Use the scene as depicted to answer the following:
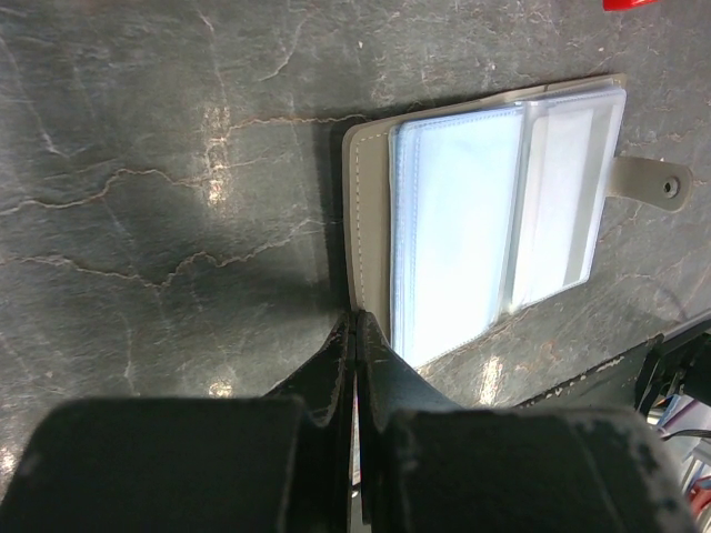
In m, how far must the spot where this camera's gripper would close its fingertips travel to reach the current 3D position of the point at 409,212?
0.043

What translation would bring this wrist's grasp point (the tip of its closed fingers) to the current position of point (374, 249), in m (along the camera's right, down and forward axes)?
(0.006, -0.026, 0.001)

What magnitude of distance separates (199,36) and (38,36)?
0.102ft

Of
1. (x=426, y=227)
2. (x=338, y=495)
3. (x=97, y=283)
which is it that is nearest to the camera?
(x=338, y=495)

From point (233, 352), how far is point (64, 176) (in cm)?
6.8

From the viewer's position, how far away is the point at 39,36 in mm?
85

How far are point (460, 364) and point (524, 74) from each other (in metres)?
0.133

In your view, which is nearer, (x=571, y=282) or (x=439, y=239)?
(x=439, y=239)

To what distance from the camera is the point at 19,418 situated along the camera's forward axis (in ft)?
0.352

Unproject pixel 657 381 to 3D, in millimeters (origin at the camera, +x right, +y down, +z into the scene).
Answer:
(274, 106, 400)

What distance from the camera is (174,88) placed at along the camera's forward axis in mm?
101

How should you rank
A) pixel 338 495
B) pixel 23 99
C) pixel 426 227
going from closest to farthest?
pixel 338 495, pixel 23 99, pixel 426 227

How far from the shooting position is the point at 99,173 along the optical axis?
99mm

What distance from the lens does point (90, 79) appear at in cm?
9.2

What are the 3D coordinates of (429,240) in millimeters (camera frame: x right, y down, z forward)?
(25, -10, 162)

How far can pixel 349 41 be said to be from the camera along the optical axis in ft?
0.400

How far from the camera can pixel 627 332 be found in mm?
339

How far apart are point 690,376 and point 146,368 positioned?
1.618ft

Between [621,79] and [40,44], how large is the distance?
0.228 m

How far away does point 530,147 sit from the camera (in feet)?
0.583

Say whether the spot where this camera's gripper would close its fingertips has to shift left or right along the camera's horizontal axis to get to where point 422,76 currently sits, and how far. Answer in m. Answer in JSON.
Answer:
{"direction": "right", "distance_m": 0.022}

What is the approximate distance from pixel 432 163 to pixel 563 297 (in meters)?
0.151

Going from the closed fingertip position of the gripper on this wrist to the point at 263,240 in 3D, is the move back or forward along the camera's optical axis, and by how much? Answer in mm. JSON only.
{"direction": "back", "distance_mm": 20}

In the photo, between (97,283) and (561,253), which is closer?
(97,283)

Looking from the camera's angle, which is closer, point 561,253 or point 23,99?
point 23,99

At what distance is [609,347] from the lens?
1.074ft

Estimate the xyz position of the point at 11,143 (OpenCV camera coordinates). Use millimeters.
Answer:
(-72, -25, 88)
